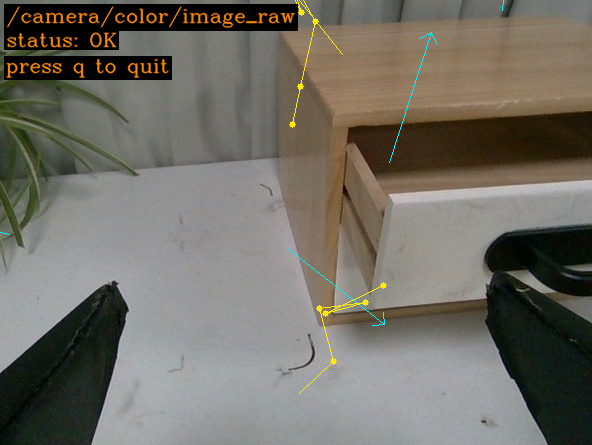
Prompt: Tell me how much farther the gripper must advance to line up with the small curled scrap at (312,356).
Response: 18.0 centimetres.

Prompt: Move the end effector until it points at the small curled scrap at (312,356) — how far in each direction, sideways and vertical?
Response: Right 4.3 centimetres and down 25.1 centimetres.

